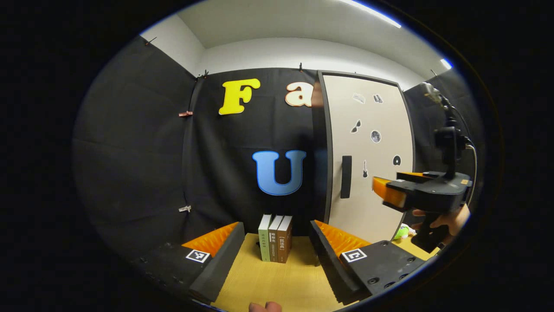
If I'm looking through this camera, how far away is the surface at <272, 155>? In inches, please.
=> 33.0
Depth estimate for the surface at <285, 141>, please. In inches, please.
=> 33.8
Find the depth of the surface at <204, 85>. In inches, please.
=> 33.2
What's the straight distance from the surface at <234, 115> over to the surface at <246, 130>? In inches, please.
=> 6.0
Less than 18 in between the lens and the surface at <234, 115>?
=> no
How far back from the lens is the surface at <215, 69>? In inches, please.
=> 35.6
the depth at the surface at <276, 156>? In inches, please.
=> 33.1
